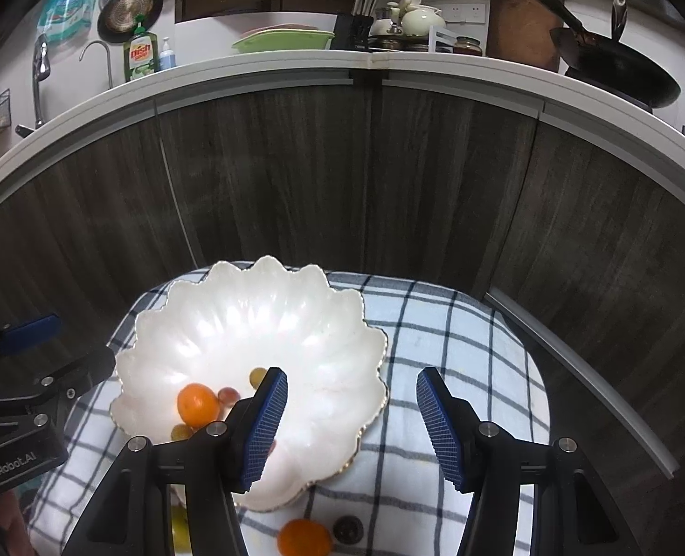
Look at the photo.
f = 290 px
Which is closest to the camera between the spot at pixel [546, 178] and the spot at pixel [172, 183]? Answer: The spot at pixel [546, 178]
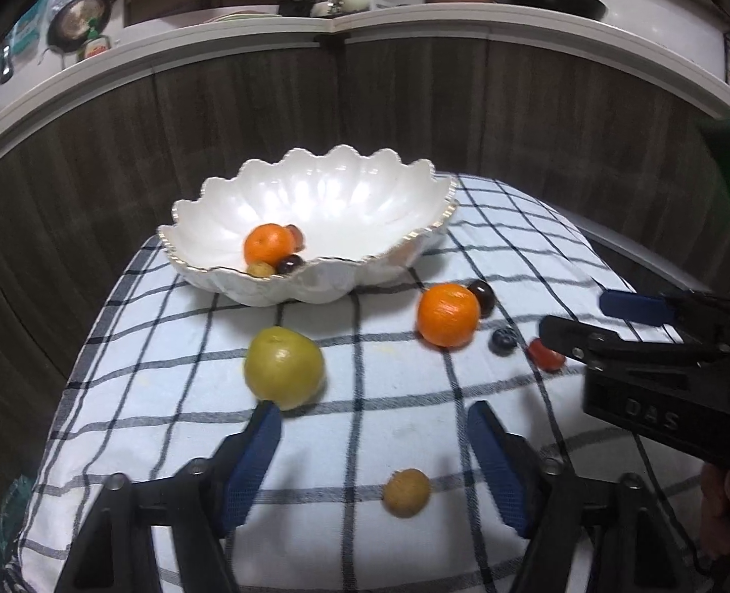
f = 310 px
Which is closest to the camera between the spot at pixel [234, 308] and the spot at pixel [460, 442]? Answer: The spot at pixel [460, 442]
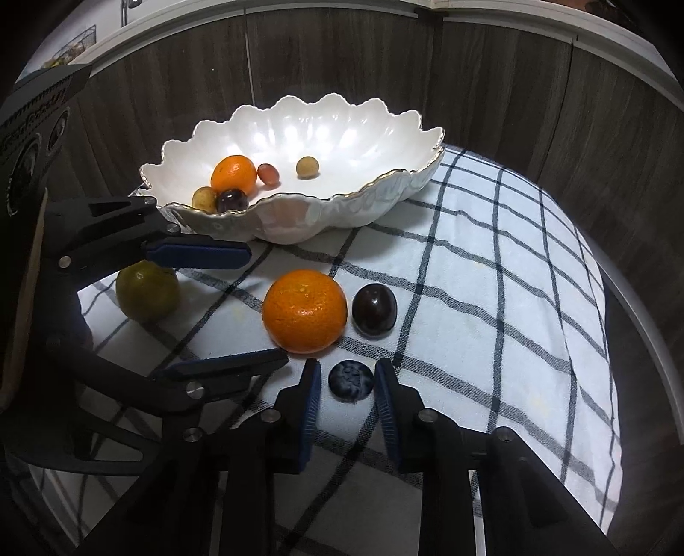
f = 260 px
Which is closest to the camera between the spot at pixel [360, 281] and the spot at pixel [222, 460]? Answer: The spot at pixel [222, 460]
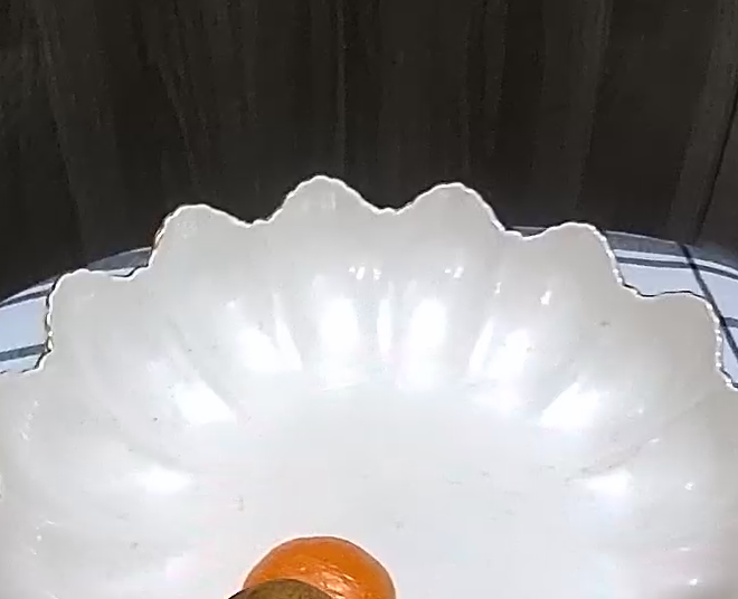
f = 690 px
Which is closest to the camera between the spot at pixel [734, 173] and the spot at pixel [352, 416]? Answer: The spot at pixel [352, 416]
